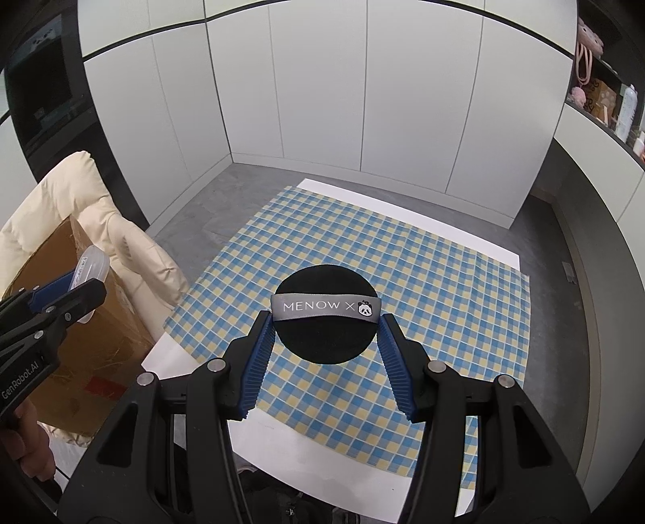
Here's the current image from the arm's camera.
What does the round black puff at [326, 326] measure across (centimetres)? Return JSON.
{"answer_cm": 5}
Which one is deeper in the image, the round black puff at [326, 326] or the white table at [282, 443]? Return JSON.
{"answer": "white table"}
